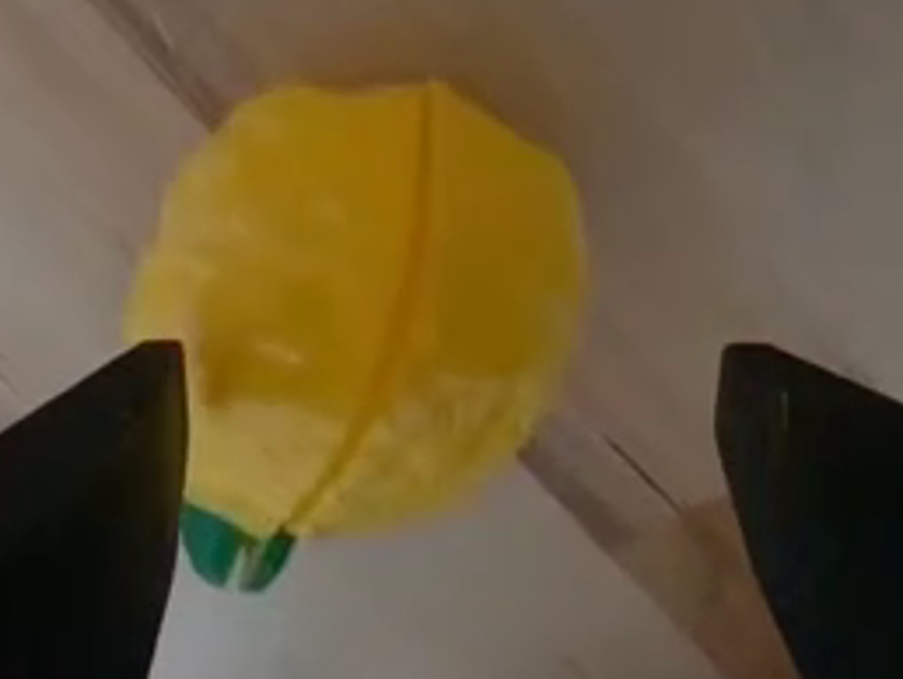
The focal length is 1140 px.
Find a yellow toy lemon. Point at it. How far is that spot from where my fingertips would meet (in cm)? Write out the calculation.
Where the fingertips would meet: pixel (460, 405), depth ≈ 11.0 cm
Yellow toy lemon: pixel (365, 320), depth ≈ 10.6 cm
Ahead = object depth − fingertip depth = 10.6 − 11.0 = -0.4 cm
Right of the fingertips ≈ -0.9 cm
Down from the fingertips ≈ -0.8 cm
Distance = √(ahead² + right² + down²) = √((-0.4)² + (-0.9)² + (-0.8)²) = 1.3 cm
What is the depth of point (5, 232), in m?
0.163
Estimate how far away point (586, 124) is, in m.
0.138
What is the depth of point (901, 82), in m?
0.128
